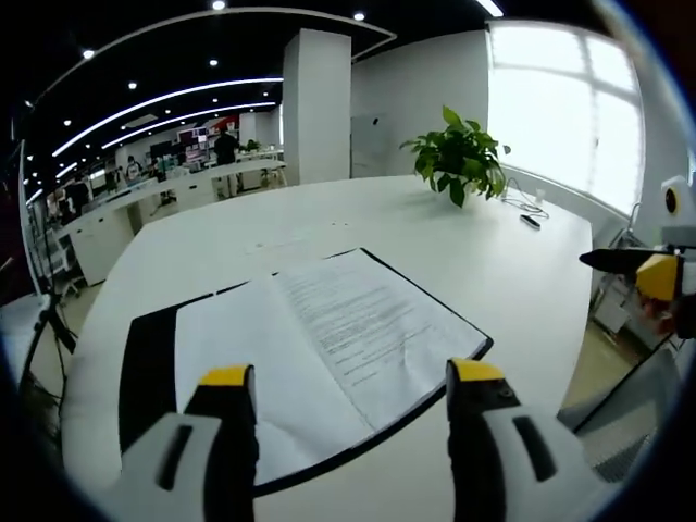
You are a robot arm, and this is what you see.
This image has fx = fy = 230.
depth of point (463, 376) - 3.2 inches
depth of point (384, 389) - 7.8 inches
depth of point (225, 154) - 137.9 inches
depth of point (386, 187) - 40.4 inches
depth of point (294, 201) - 31.9 inches
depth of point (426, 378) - 8.0 inches
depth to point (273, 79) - 140.0 inches
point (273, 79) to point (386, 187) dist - 185.1 inches
